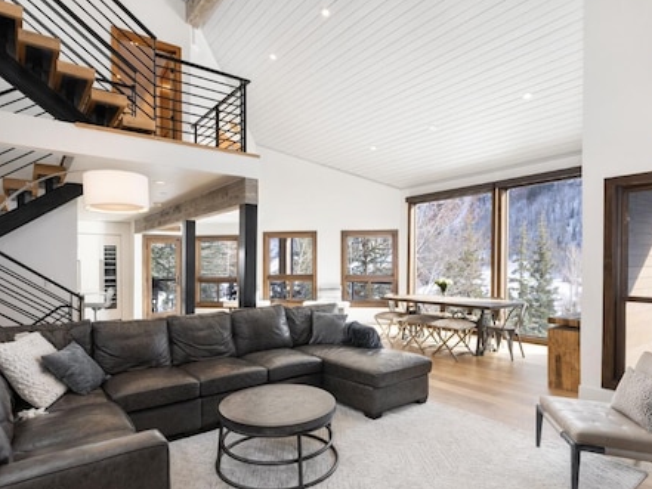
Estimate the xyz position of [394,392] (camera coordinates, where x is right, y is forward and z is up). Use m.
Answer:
(0.57, 3.38, -1.25)

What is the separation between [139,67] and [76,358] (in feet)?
17.4

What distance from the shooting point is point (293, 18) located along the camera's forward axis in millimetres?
4899

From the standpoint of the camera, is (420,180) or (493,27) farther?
(420,180)

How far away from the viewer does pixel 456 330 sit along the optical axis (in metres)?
5.43

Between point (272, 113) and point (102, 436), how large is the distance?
585 cm

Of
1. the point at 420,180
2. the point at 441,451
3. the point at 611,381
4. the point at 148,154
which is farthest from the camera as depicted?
the point at 420,180

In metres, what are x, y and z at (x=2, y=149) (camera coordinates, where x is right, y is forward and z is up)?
(-3.96, 4.96, 1.14)

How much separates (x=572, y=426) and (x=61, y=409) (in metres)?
2.96

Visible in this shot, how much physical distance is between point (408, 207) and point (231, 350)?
5500 mm

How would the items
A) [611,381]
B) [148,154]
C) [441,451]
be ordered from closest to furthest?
[441,451] → [611,381] → [148,154]

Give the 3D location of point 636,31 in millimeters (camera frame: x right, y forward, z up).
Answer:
(2495, 3464, 1702)

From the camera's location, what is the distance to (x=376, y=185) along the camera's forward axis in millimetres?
8441

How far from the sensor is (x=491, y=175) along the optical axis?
23.1 feet

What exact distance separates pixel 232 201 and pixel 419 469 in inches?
146

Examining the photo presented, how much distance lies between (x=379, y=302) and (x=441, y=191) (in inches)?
96.4

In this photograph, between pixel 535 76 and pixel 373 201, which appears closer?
pixel 535 76

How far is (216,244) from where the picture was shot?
871 centimetres

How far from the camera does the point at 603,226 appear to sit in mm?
3604

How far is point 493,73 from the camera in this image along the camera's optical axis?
15.4 ft

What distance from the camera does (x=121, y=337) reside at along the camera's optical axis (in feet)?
10.5

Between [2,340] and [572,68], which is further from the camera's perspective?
[572,68]

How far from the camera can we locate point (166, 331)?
3485mm
